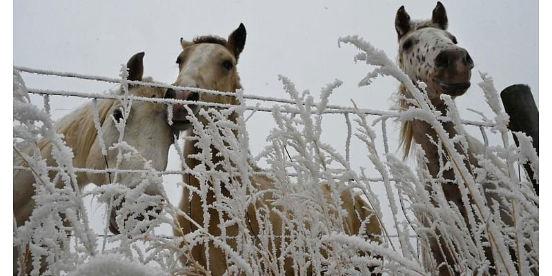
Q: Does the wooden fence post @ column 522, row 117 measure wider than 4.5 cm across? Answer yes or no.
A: Yes
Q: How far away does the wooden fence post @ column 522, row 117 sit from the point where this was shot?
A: 207.2 cm
